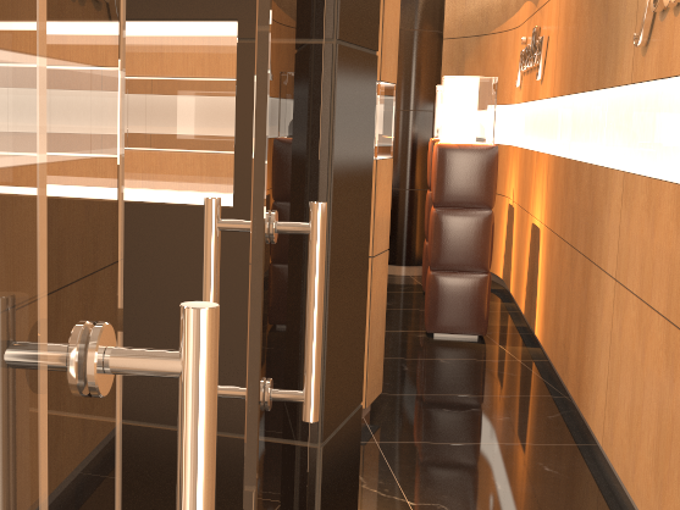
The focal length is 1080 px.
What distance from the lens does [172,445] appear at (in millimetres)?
2478

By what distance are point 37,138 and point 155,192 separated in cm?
190

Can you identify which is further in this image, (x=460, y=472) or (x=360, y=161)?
(x=460, y=472)

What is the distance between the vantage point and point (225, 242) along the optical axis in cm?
239

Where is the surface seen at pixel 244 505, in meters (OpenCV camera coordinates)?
(-0.13, 0.35, 1.51)

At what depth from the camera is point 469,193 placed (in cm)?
829

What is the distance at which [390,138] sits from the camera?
600 cm

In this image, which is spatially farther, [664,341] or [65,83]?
[664,341]

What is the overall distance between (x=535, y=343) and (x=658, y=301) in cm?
408

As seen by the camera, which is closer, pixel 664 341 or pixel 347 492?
pixel 347 492

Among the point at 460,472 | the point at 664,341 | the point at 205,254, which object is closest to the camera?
the point at 205,254

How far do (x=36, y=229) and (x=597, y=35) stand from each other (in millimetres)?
5949

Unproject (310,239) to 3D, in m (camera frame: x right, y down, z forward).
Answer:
(-0.04, -0.02, 1.52)

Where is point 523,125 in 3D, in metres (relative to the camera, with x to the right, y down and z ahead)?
(1.65, -1.17, 9.96)

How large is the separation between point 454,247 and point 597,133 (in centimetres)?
246

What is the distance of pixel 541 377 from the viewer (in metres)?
7.26

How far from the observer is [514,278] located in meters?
9.94

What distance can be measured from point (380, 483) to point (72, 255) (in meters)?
4.50

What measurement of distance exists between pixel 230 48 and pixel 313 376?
103 cm

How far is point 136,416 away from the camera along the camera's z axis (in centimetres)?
249

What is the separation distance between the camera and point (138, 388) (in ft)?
8.14

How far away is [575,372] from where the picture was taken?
6272mm

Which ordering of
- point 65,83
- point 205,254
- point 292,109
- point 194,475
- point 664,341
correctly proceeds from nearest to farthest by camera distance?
point 65,83 < point 194,475 < point 205,254 < point 292,109 < point 664,341
